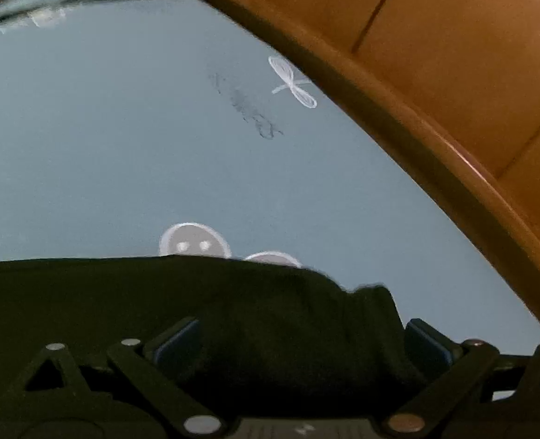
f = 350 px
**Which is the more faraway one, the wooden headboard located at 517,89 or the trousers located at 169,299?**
The wooden headboard, I'd say.

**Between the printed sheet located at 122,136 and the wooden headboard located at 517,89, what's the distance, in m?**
Roughly 0.410 metres in a straight line.

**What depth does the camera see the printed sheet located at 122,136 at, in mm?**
Maybe 303 millimetres.

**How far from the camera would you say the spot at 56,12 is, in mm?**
About 433 millimetres from the camera.

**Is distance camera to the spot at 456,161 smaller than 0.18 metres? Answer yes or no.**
No.

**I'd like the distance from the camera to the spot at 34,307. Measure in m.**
It's 0.182 metres away.

